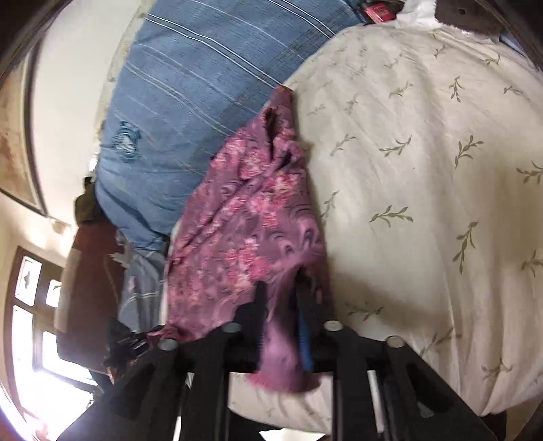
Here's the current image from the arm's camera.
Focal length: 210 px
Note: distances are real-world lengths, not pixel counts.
[INFO] the spot at (301, 125) distance from the spot at (341, 289): 7 inches
[INFO] less depth (the spot at (126, 232) vs the spot at (425, 179)): the spot at (425, 179)
[INFO] camera depth of the spot at (311, 265): 5 inches
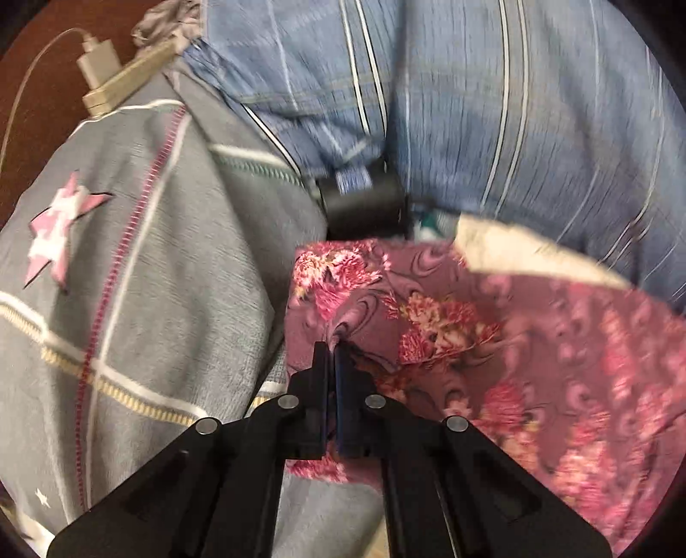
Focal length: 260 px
[INFO] the spot at (239, 433) distance from the spot at (369, 130): 8 inches
[INFO] less depth (the spot at (239, 433) vs the spot at (328, 73)): the spot at (239, 433)
[INFO] camera depth of the spot at (544, 213): 6 inches
